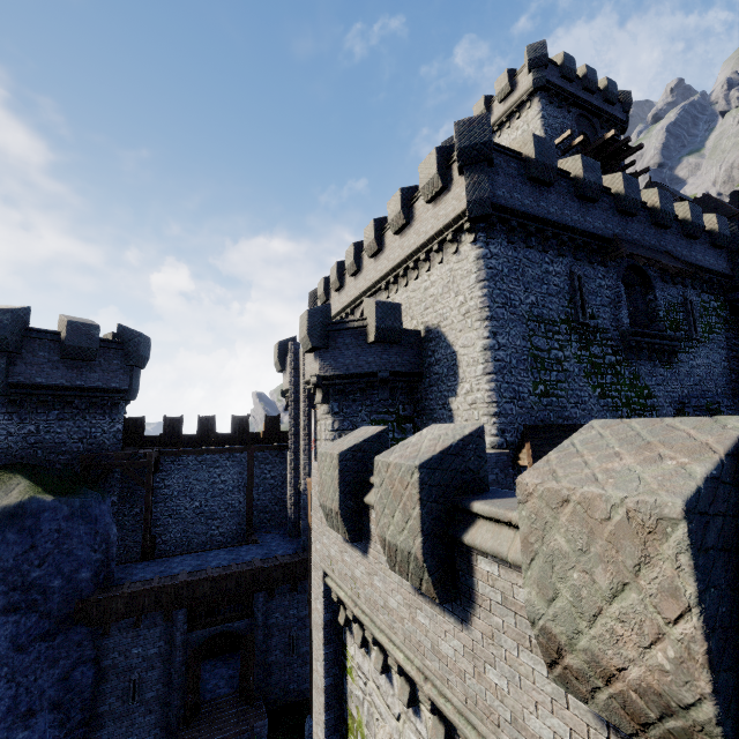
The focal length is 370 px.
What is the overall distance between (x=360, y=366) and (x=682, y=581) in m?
14.9

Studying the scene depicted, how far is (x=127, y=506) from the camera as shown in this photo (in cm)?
2034

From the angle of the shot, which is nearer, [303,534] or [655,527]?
[655,527]

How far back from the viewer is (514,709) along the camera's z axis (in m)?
3.99

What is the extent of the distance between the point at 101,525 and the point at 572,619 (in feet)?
61.2

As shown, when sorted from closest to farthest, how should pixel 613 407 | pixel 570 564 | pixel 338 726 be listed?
pixel 570 564
pixel 338 726
pixel 613 407

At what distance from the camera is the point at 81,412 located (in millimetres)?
18281

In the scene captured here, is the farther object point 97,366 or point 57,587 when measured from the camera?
point 97,366

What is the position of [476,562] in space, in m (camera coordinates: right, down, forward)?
(1.33, 2.40, 4.59)

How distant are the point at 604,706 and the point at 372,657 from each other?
6649mm

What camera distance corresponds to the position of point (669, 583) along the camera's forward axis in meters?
2.32

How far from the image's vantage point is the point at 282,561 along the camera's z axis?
16688mm

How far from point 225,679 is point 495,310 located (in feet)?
65.1

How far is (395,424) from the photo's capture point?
55.7 ft

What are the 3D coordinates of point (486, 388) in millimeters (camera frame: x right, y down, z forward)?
(4369, 710, 13773)

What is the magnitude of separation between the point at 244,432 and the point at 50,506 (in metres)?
11.0

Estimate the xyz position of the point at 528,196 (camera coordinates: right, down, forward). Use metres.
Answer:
(6.53, -7.10, 15.20)

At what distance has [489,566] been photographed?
14.4 ft

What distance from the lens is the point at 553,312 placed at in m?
15.4

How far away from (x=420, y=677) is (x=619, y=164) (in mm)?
35175

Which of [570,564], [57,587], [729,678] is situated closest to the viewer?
[729,678]

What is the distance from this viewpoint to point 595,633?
8.92 ft
